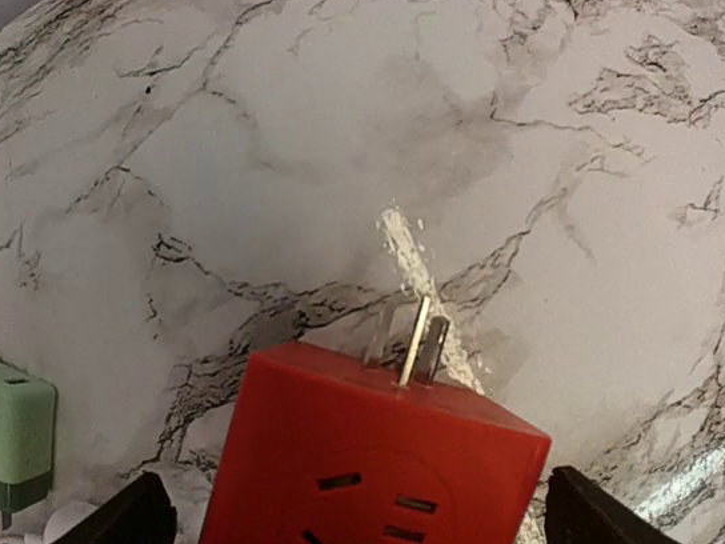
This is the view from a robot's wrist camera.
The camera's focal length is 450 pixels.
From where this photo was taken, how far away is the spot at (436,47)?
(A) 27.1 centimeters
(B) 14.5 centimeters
B
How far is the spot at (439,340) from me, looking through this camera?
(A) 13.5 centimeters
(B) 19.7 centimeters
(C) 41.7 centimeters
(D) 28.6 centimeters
A
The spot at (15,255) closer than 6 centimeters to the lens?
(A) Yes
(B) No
B
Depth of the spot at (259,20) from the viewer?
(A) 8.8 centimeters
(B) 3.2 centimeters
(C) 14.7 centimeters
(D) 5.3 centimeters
C
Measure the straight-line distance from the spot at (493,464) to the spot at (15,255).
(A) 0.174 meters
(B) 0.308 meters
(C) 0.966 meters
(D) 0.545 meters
A
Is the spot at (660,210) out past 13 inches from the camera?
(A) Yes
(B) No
B
